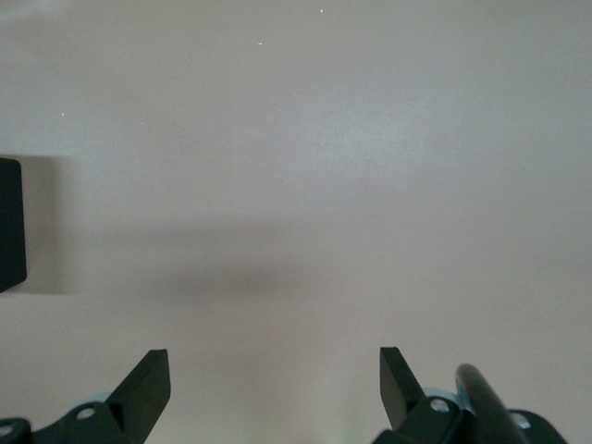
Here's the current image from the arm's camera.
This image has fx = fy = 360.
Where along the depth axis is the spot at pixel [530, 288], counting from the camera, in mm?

I'd estimate 640 millimetres.

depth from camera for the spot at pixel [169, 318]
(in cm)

Close to 67.0 centimetres.

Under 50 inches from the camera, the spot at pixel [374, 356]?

Yep.

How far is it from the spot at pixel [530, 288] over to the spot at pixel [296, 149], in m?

Around 0.489 metres, point to point.

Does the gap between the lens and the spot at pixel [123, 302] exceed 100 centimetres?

Nope.

